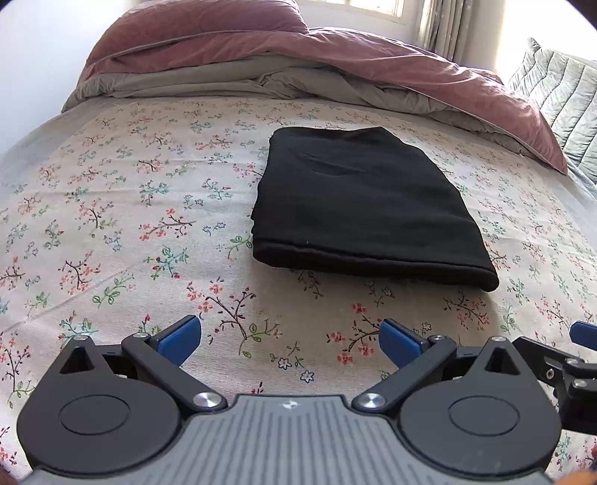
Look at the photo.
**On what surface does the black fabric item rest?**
On the floral bed sheet

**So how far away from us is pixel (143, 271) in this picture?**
Estimated at 20.2 cm.

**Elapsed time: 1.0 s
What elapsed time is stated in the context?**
The stated elapsed time is 1.0 s.

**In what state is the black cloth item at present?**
The black cloth item is folded into a compact shape.

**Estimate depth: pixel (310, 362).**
Maybe 17.2 cm.

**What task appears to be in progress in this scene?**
The task appears to be the folding or handling of a black garment on a bed.

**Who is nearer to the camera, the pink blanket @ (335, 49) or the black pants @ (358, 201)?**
The black pants, I think.

